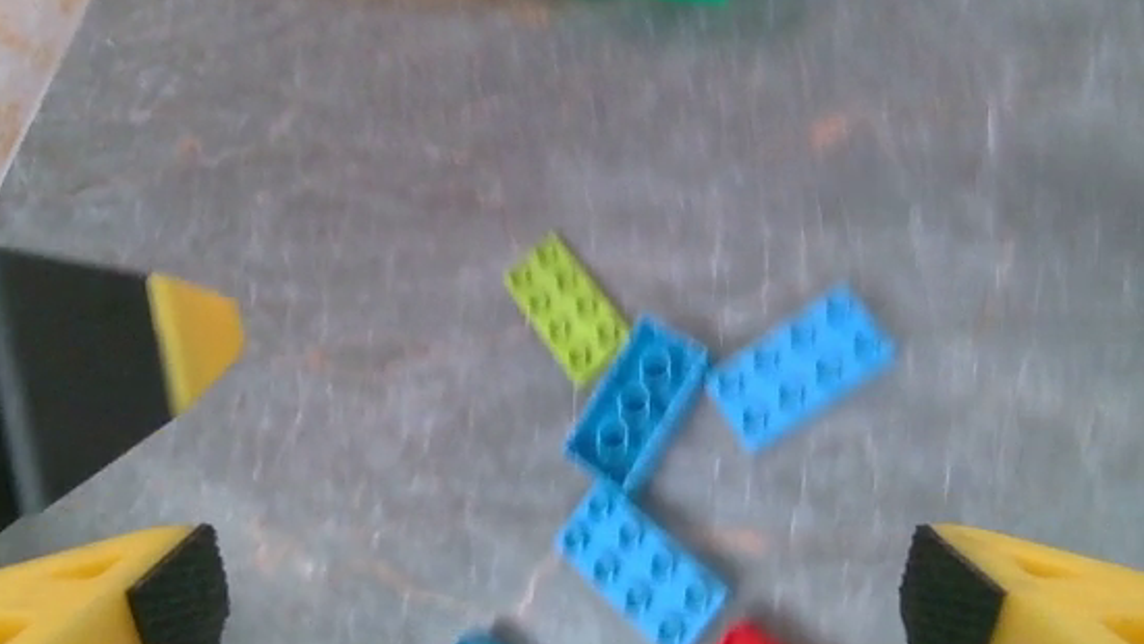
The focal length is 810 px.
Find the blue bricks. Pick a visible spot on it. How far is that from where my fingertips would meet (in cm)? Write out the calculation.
Where the fingertips would meet: at (561, 562), depth ~ 9.3 cm
Blue bricks: at (642, 566), depth ~ 30.2 cm
Ahead = object depth - fingertip depth = 30.2 - 9.3 = 20.9 cm
Right of the fingertips ~ 3.1 cm
Down from the fingertips ~ 8.0 cm
Straight-line distance = sqrt(ahead**2 + right**2 + down**2) = sqrt(20.9**2 + 3.1**2 + 8.0**2) = 22.6 cm
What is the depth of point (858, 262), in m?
0.32
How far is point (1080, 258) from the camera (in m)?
0.29
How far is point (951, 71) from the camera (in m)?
0.32
